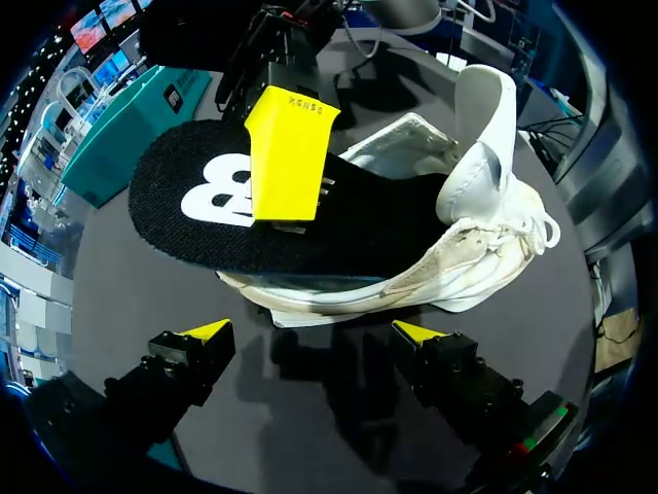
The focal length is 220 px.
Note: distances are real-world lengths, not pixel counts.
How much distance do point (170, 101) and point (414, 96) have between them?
425mm

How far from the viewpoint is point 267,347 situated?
170 mm

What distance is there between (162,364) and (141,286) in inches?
9.43

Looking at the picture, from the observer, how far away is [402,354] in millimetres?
95

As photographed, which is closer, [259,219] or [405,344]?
[259,219]

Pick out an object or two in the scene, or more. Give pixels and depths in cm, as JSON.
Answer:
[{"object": "insole", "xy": [206, 201], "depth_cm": 5.6}]

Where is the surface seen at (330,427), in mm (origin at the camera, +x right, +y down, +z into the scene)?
(7, 153, 137)

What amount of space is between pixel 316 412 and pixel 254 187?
0.178m

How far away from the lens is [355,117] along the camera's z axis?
259 millimetres

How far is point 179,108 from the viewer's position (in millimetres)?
284

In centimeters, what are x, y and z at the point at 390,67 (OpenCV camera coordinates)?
(14.0, -37.0, 32.0)

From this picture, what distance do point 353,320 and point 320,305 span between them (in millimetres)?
83

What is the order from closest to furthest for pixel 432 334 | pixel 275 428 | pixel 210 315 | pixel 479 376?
pixel 479 376
pixel 432 334
pixel 275 428
pixel 210 315

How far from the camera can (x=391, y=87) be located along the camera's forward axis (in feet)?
0.934

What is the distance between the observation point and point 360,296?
0.094 m

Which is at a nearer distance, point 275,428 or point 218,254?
point 218,254

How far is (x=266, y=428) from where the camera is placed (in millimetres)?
140

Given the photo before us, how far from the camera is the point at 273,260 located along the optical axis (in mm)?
65
